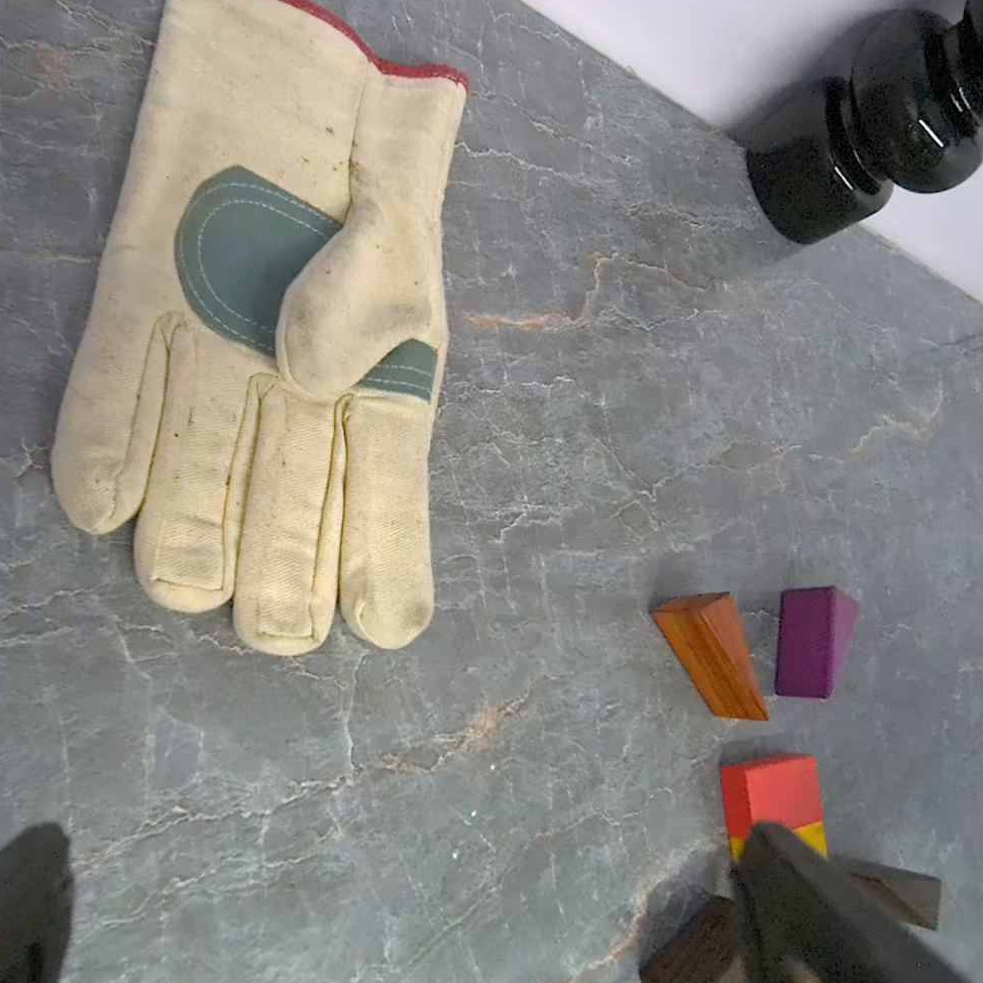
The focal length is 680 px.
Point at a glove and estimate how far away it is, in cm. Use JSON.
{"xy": [257, 366], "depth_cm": 24.8}
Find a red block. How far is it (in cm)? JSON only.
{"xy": [769, 786], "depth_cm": 33.7}
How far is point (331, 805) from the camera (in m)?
0.24
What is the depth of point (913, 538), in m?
0.49
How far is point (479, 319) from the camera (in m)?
0.32
